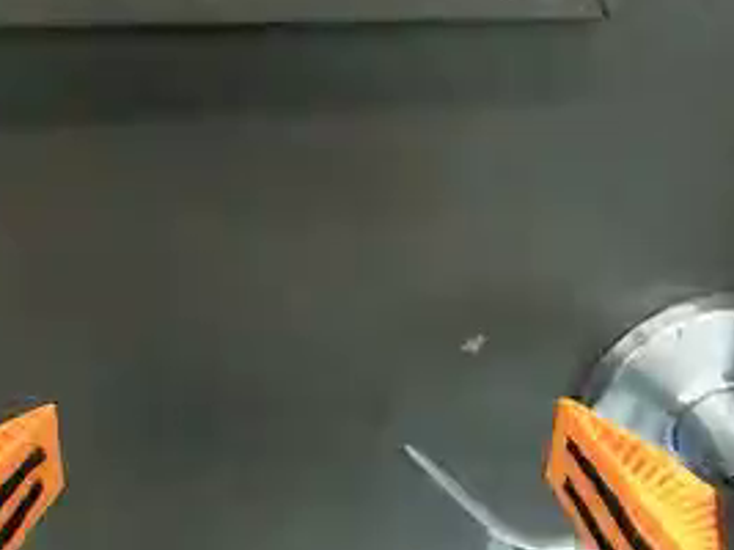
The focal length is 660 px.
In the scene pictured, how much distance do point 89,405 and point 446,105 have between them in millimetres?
152

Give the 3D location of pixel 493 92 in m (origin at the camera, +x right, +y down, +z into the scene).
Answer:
(0.036, -0.054, 0.198)

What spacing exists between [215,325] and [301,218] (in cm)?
4.6

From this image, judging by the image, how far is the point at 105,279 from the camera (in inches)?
7.64

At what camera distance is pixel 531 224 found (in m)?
0.23

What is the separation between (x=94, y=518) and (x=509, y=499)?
0.17 m

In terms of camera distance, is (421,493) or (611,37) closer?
(611,37)

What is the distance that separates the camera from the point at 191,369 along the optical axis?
0.22 m

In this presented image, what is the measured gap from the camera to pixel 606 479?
159 millimetres

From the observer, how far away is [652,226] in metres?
0.24

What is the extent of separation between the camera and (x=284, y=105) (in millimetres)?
183

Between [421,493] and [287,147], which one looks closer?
[287,147]

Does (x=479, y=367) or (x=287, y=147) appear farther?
(x=479, y=367)

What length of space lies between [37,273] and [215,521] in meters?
0.13

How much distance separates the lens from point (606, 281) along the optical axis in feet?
0.81

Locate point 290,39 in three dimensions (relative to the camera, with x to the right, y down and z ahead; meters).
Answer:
(-0.021, -0.064, 0.175)

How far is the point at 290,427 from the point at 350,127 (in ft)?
0.37

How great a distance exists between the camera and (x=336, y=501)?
26.7cm

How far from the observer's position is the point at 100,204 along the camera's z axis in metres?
0.18

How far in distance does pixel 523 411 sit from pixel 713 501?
12.5 cm

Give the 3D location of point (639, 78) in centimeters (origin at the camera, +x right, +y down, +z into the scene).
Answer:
(8.1, -5.9, 20.8)
